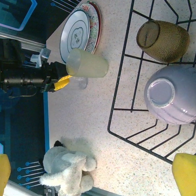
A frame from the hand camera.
How long is the brown cup at (164, 39) please (inches)?
Answer:
3.8 inches
Looking at this photo, is the white plush toy at (68, 169) or the brown cup at (164, 39) farther from where the picture was taken?
Answer:
the white plush toy
